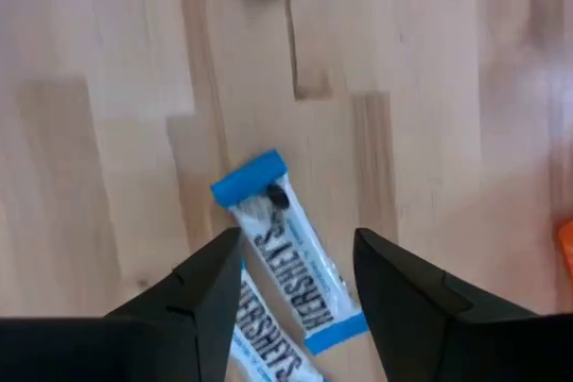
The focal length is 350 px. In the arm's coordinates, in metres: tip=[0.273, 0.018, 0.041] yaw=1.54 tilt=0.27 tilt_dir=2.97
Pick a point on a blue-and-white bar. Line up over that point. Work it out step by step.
Blue-and-white bar: at (289, 258)
Going straight down, the gripper lands at: (294, 222)
Error right in the picture ≈ -0.002 m
Error up in the picture ≈ -0.016 m
Picture right, in the arm's axes = (cos(yaw), sin(yaw)) = (cos(1.54), sin(1.54)) = (0.031, 1.000)
Picture up, in the arm's axes = (-sin(yaw), cos(yaw)) = (-1.000, 0.031)
Move = error right × picture right + error up × picture up = -0.002 × (0.031, 1.000) + (-0.016) × (-1.000, 0.031) = (0.016, -0.002) m
New position = tip + move = (0.273, 0.018) + (0.016, -0.002) = (0.289, 0.016) m
Distance to move = √(0.016² + (-0.002)²) = 0.016 m
Lined up before moving (within 0.02 m)? 0.016 < 0.02, so yes
